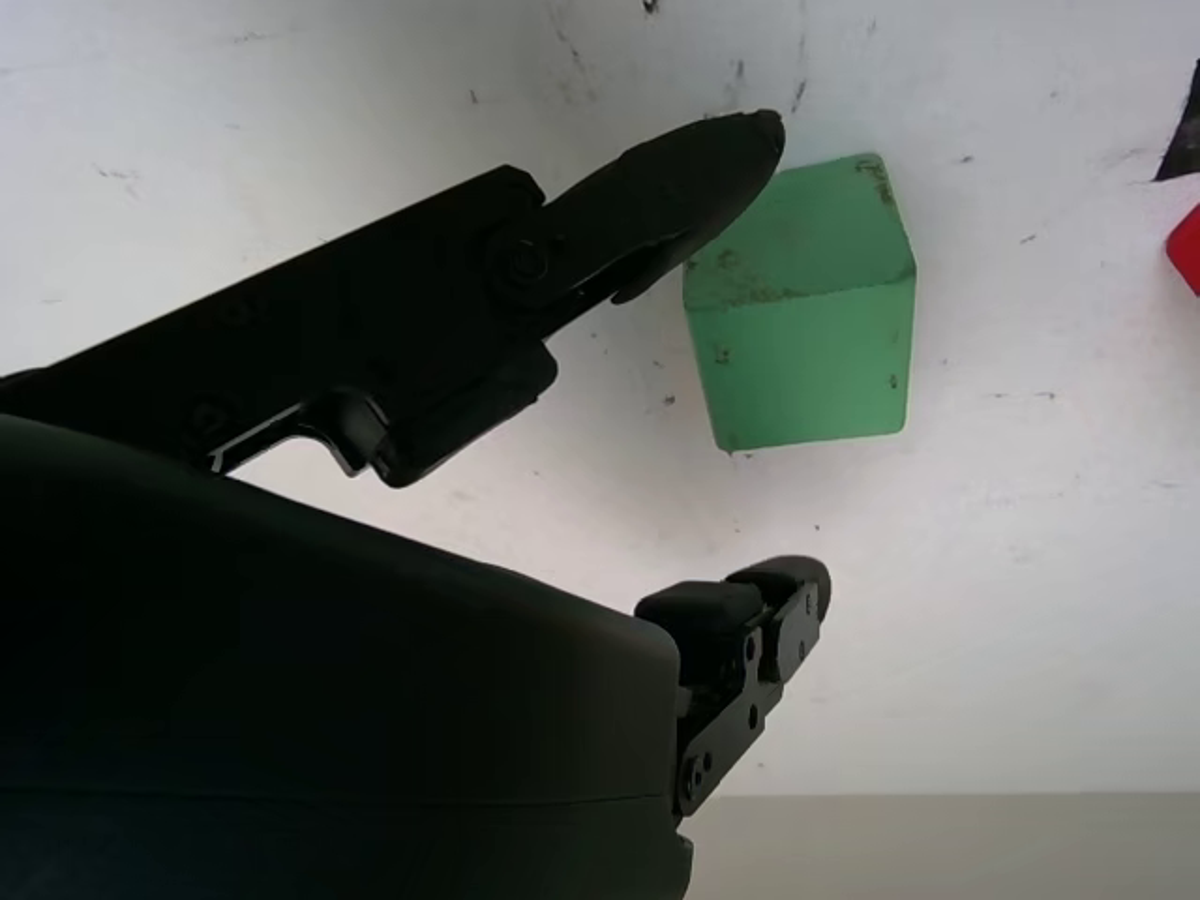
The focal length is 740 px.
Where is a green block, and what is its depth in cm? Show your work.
Location: (801, 295)
Opposite edges: (693, 333), (914, 285)
Span in the image = √((914 − 693)² + (333 − 285)²) = 226 px
Actual span ≈ 4.5 cm
Distance from the camera = focal length × actual span / span in the image = 740 × 4.5 / 226 = 14.7 cm
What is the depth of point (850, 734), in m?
0.487
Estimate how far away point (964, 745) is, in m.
0.502
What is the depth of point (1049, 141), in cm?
16.8
